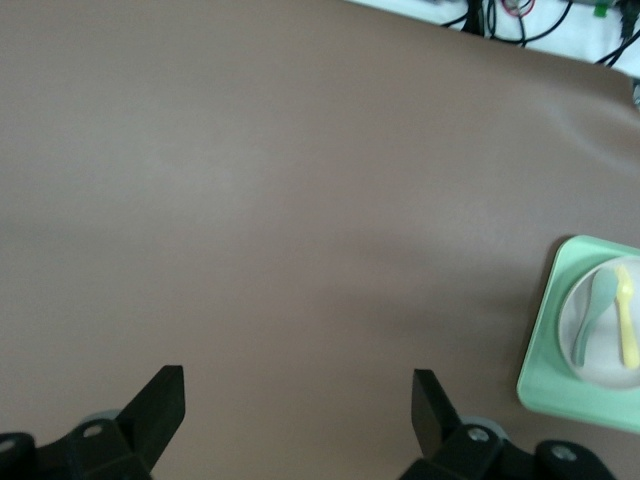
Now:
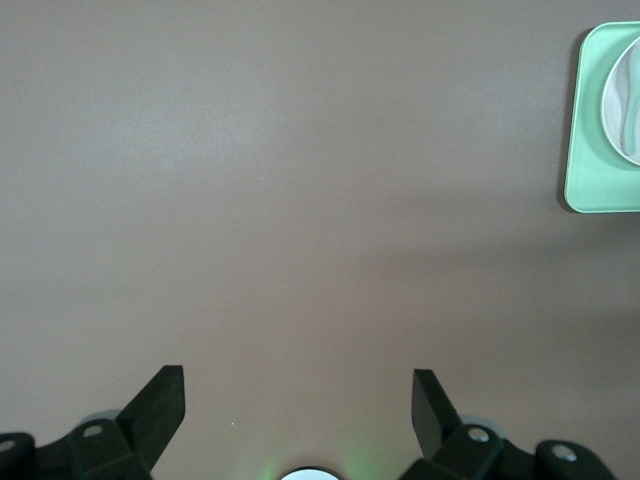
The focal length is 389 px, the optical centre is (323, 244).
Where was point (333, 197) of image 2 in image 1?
[283, 328]
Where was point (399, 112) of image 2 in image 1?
[373, 261]
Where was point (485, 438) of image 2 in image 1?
on the gripper
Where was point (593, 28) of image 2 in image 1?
[573, 236]
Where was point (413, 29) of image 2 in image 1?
[407, 187]
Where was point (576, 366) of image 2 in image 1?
out of view
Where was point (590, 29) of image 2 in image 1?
[570, 236]
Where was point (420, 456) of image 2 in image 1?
on the gripper
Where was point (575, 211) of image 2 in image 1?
[521, 403]
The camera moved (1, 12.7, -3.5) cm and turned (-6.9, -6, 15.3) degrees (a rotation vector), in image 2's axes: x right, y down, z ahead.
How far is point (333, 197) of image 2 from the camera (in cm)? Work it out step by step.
Same point in image 1: (283, 328)
Lens distortion: small
With the camera's turn undone = (283, 328) rotated by (6.9, 6, -15.3) degrees = (341, 282)
Shift in y = 282 - 197 = 85 px
Pixels from centre = 282 - 244 = 38 px
Depth = (focal length * move down - pixels from centre * move ahead) / shift = (389 * 12.7 - 38 * (-3.5)) / 85 = (4940.3 - (-133)) / 85 = 5073.3 / 85 = 59.7 cm
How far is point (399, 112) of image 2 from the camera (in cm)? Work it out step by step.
Same point in image 1: (373, 261)
Lens distortion: small
With the camera's turn undone = (373, 261) rotated by (6.9, 6, -15.3) degrees = (411, 195)
Shift in y = 195 - 112 = 83 px
Pixels from centre = 195 - 244 = -49 px
Depth = (focal length * move down - pixels from centre * move ahead) / shift = (389 * 12.7 - (-49) * (-3.5)) / 83 = (4940.3 - 171.5) / 83 = 4768.8 / 83 = 57.5 cm
